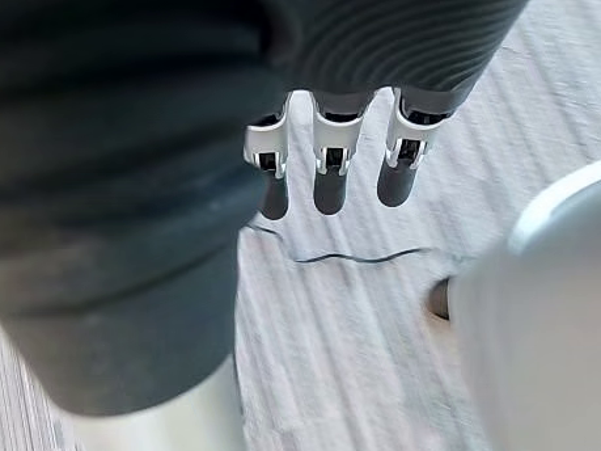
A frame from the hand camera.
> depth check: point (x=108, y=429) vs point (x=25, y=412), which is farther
point (x=25, y=412)
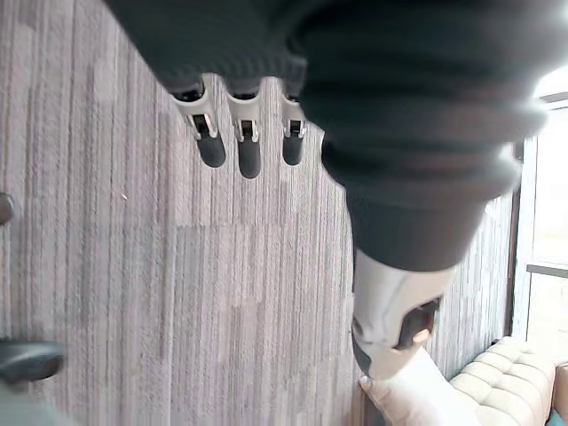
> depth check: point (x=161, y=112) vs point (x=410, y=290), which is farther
point (x=161, y=112)
